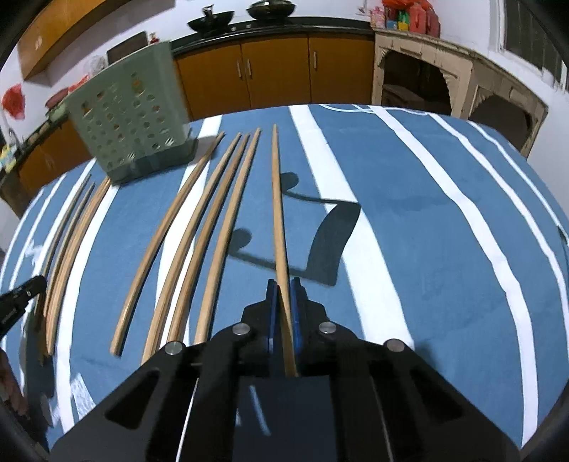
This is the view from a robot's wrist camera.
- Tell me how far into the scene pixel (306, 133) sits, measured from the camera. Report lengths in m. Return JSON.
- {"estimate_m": 0.248}
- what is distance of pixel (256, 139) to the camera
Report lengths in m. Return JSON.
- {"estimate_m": 0.239}
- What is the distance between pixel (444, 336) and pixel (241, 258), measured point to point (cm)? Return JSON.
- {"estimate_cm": 14.9}
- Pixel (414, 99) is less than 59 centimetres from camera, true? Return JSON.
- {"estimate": false}
